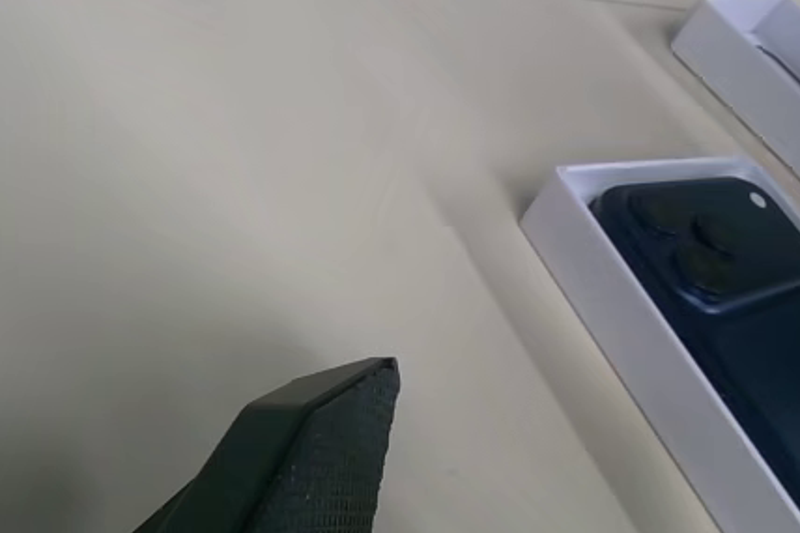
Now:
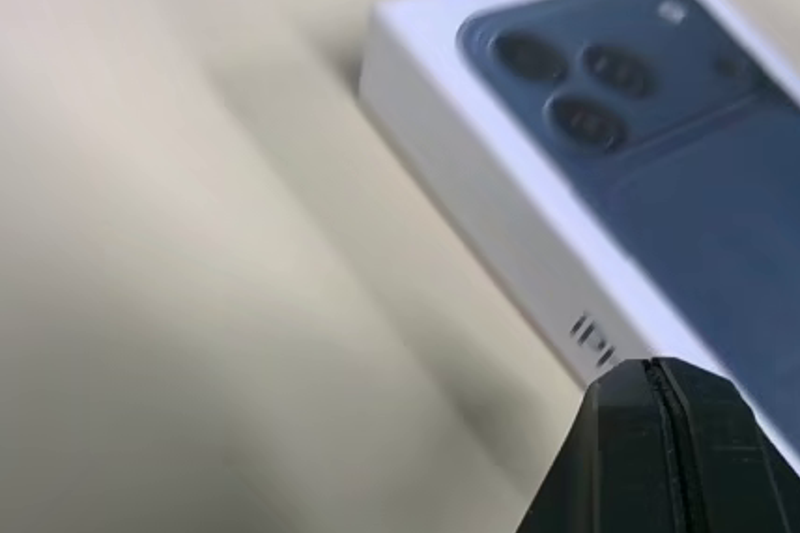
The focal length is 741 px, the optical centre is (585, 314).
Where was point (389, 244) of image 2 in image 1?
[484, 349]
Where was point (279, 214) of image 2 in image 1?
[390, 320]
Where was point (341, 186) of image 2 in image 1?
[444, 293]
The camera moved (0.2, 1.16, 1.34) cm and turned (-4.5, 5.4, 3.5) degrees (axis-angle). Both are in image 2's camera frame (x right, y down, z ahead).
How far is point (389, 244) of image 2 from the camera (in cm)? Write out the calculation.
Match in image 1: (484, 349)
Lens distortion: small
With the camera's turn undone = (484, 349) rotated by (4.5, -5.4, -3.5) degrees = (412, 299)
Disparity in y = 299 − 244 = 55 px
Pixels from centre = 299 − 314 = -15 px
Depth = (focal length × move down − pixels from centre × move ahead) / disparity = (741 × 1.16 − (-15) × 1.34) / 55 = (859.56 − (-20.1)) / 55 = 879.66 / 55 = 16.0 cm
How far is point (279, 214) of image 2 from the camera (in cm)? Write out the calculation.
Match in image 1: (390, 320)
Lens distortion: small
With the camera's turn undone = (390, 320) rotated by (4.5, -5.4, -3.5) degrees = (312, 275)
Disparity in y = 275 − 214 = 61 px
Pixels from centre = 275 − 314 = -39 px
Depth = (focal length × move down − pixels from centre × move ahead) / disparity = (741 × 1.16 − (-39) × 1.34) / 61 = (859.56 − (-52.26)) / 61 = 911.82 / 61 = 14.9 cm
